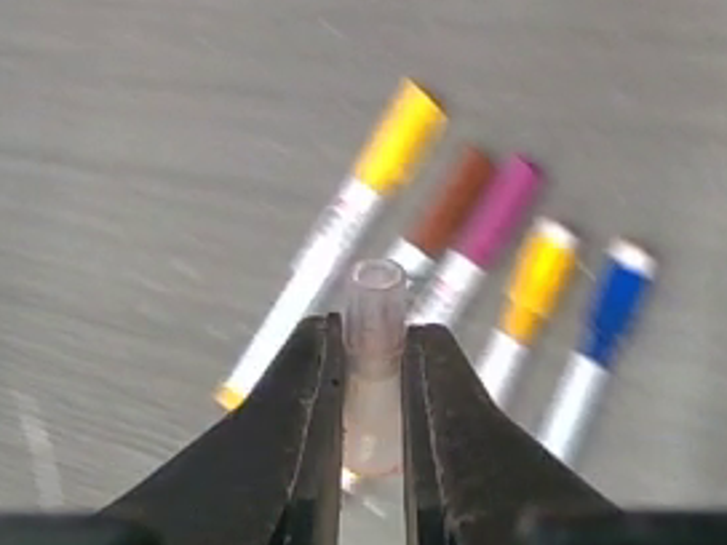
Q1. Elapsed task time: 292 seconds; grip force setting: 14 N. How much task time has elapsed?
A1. 292 seconds

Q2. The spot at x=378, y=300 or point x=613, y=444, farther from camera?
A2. point x=613, y=444

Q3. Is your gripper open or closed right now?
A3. It is closed around a pale, translucent cylindrical object.

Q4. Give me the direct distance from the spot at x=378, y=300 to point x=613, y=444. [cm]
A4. 22.6 cm

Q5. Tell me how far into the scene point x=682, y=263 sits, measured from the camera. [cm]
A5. 34.6 cm

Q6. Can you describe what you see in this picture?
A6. Dark gripper fingers hold a pale, translucent cylinder above a grey surface where several white-bodied markers with yellow, brown, purple and blue caps are lying.

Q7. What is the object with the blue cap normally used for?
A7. It is a marker, normally used for writing or drawing.

